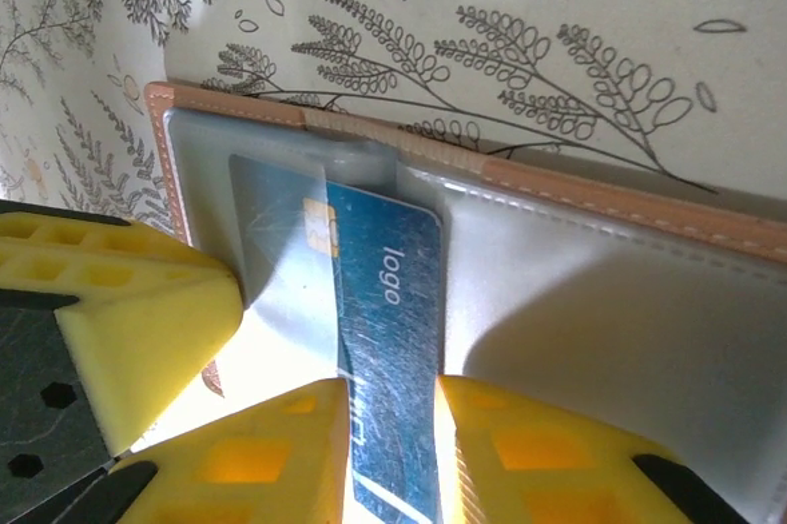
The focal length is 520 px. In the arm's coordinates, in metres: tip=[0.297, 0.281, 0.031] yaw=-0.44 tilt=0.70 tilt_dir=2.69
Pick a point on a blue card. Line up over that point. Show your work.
Blue card: at (382, 284)
Going straight down, the gripper lands at: (431, 365)
Gap right in the image ≈ -0.011 m
Gap up in the image ≈ 0.015 m
Image right, in the arm's axes = (cos(yaw), sin(yaw)) = (cos(-0.44), sin(-0.44)) = (0.905, -0.426)
Image up, in the arm's axes = (-sin(yaw), cos(yaw)) = (0.426, 0.905)
Move = gap right · image right + gap up · image up = -0.011 · (0.905, -0.426) + 0.015 · (0.426, 0.905) = (-0.004, 0.018) m
Goal = tip + move = (0.297, 0.281) + (-0.004, 0.018) = (0.293, 0.299) m
Length of the move = √((-0.004)² + 0.018²) = 0.018 m
Lined up to begin with (within 0.02 m)? 0.018 < 0.02, so yes
